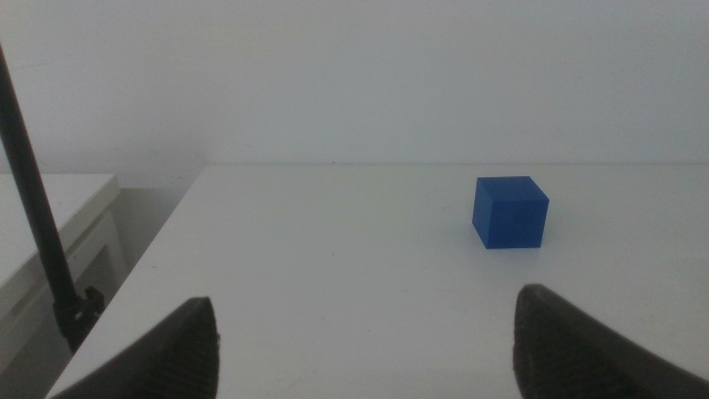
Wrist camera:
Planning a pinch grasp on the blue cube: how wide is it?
About 6.7 cm
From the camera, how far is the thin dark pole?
About 43.2 cm
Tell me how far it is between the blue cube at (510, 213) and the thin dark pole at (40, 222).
About 40.7 cm
